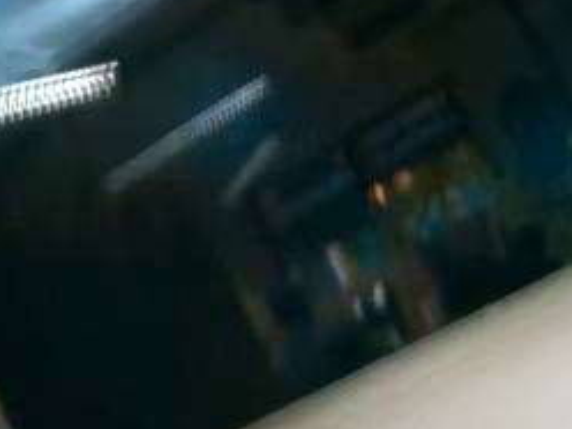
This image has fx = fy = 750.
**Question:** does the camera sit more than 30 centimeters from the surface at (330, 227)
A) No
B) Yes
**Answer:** B) Yes

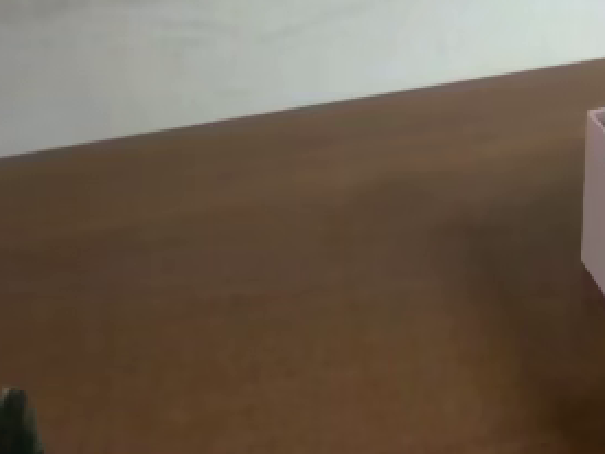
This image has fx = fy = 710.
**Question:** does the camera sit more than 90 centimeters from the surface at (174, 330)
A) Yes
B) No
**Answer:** B) No

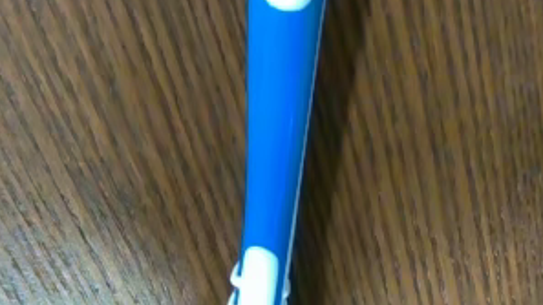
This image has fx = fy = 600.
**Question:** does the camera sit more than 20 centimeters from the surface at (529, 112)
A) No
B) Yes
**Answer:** A) No

